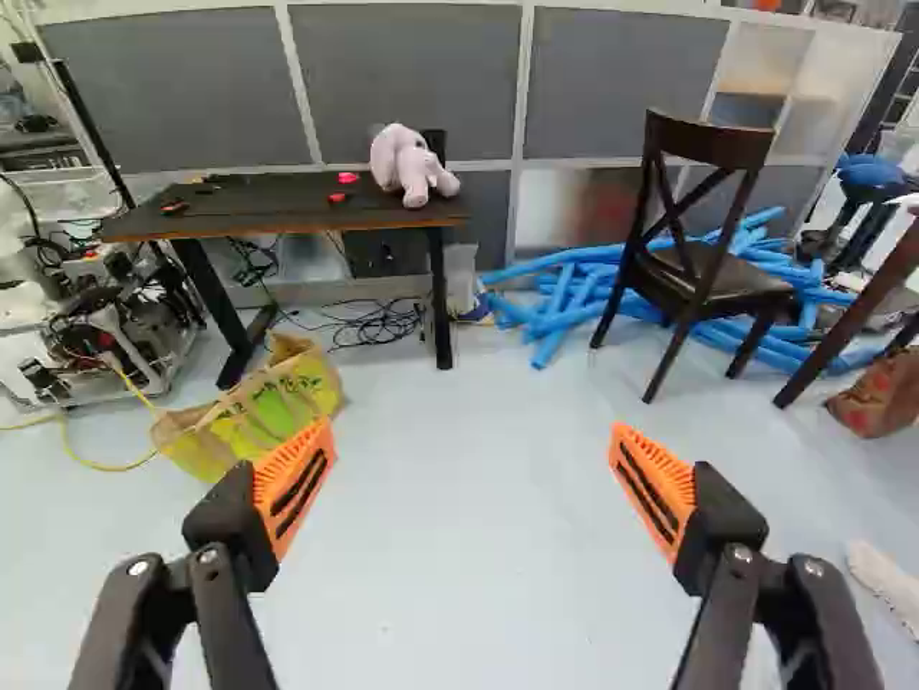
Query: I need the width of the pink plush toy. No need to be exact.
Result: 26 cm
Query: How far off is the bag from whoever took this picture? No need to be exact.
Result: 99 cm
